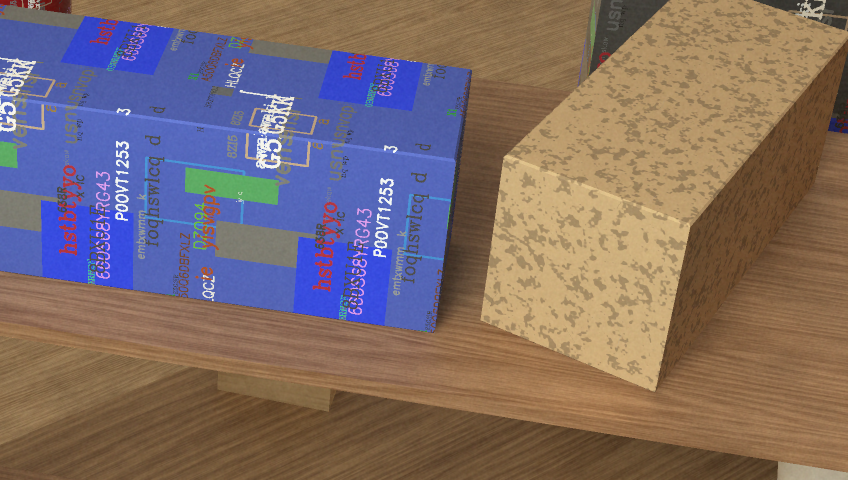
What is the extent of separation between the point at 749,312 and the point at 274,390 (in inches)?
17.08

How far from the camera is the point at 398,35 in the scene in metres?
3.084

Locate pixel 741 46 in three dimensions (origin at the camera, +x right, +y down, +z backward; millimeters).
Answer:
(125, -76, -760)

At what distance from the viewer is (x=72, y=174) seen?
68.8 cm

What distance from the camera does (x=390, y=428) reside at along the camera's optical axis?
43.69 inches

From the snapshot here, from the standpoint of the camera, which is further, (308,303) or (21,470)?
(21,470)

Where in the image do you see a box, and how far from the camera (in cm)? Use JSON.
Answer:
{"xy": [661, 183], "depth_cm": 67.2}

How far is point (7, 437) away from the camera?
2222 mm

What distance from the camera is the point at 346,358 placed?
2.279 ft

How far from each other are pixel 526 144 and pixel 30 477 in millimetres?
460

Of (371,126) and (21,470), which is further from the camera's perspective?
(21,470)

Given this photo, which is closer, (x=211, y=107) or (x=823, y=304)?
(x=211, y=107)

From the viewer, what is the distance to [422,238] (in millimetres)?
687

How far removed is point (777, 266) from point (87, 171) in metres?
0.275

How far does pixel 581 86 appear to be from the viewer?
0.722m

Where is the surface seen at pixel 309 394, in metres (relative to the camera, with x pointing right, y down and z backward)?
(-0.066, 0.089, -1.112)

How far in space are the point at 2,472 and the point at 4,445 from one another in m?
0.031

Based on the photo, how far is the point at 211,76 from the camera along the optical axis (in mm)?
698
